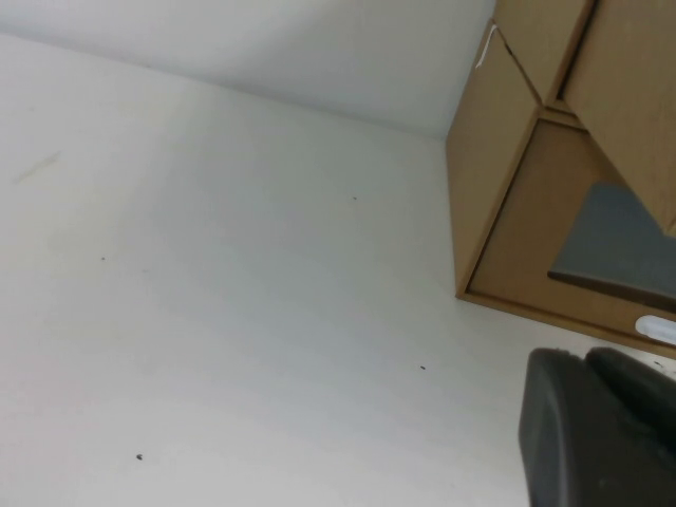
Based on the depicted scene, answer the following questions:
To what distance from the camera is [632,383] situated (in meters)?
0.10

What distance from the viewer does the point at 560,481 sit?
8.1 cm

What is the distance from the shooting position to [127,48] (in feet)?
1.67

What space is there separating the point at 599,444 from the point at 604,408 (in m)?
0.01

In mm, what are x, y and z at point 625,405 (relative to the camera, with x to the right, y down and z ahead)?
(43, 21, 94)

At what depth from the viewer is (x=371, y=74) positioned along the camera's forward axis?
50.6 centimetres

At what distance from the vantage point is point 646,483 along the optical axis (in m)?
0.07

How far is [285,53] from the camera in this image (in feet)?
1.65

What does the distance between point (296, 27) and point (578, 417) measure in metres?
0.46

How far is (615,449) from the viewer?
0.270ft

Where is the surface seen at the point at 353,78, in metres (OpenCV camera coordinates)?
(0.017, -0.145, 0.509)

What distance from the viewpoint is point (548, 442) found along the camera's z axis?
98mm

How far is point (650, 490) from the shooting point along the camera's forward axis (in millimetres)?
74

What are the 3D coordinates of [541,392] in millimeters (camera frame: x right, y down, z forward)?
(35, 22, 106)
